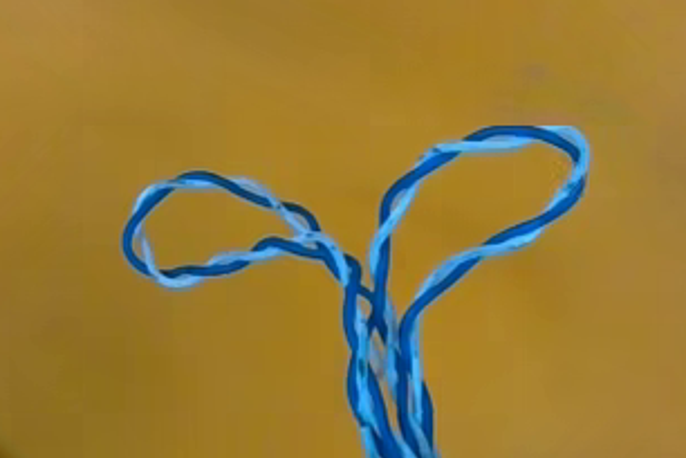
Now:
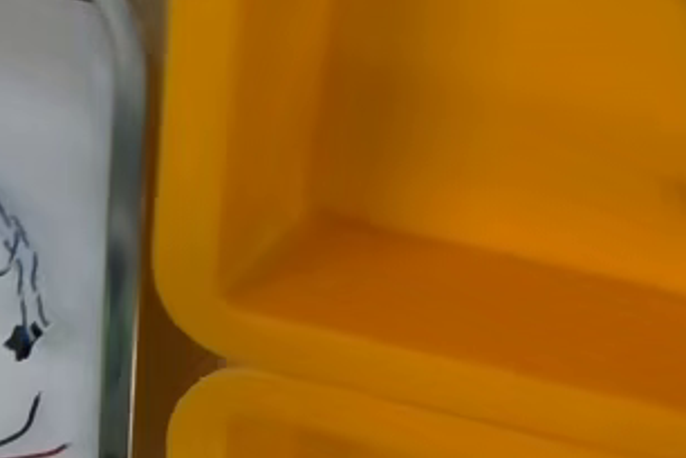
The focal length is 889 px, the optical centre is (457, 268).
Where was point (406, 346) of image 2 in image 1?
out of view
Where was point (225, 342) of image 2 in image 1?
out of view
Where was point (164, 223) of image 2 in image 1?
out of view
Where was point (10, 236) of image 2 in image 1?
out of view
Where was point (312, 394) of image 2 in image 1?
out of view
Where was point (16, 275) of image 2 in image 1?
out of view
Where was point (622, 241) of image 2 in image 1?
out of view
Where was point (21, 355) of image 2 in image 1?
out of view
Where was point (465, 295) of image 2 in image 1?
out of view
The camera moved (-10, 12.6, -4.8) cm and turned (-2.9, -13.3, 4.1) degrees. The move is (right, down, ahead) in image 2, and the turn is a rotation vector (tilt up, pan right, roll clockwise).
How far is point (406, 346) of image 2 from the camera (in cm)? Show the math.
Match in image 1: out of view, so can't triangulate
Depth by eye ≈ 21.9 cm
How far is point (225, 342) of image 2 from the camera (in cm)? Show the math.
Match in image 1: out of view, so can't triangulate
Depth by eye ≈ 22.3 cm
